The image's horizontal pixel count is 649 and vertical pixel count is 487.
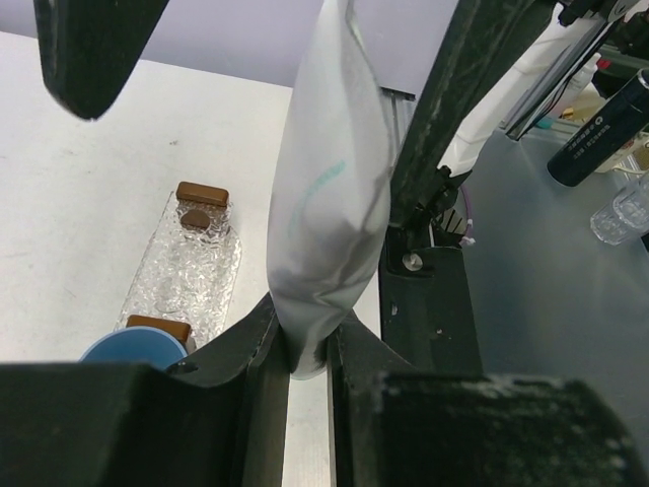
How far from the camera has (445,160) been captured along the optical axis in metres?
0.476

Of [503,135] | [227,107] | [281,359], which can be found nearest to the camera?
[281,359]

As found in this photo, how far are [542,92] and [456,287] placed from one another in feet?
1.409

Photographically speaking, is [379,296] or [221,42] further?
[221,42]

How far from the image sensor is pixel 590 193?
2.489ft

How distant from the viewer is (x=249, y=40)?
68.9cm

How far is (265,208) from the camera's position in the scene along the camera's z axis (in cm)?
57.9

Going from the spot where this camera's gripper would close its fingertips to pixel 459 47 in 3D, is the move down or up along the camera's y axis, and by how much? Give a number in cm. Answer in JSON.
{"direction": "up", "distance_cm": 5.2}

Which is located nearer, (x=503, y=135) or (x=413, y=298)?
(x=413, y=298)

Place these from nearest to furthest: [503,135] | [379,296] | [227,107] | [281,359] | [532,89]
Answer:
1. [281,359]
2. [379,296]
3. [227,107]
4. [532,89]
5. [503,135]

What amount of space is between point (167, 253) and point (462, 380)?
51.9 cm

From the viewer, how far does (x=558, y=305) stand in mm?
601

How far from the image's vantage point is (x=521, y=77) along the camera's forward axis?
0.387 meters

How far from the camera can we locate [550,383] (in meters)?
0.033

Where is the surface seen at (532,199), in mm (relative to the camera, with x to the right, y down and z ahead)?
(380, -88, 714)

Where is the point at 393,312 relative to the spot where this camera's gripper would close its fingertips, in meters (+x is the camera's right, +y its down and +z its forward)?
(0.101, 0.070, 0.385)

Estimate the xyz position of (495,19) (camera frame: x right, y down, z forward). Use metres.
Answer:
(0.029, -0.039, 0.067)

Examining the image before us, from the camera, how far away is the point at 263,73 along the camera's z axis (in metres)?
0.742

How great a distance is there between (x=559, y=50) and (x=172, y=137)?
512mm

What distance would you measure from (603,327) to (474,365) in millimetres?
247

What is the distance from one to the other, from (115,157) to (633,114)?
2.610 ft

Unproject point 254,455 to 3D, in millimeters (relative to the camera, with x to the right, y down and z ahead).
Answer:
(-12, 36, 69)

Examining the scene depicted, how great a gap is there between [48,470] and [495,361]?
577 mm

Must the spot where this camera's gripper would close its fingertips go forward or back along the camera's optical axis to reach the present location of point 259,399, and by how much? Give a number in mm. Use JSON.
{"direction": "back", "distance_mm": 77}

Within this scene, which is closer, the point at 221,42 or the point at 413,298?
the point at 413,298

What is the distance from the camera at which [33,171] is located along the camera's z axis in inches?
20.87

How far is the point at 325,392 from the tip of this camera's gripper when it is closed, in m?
0.347
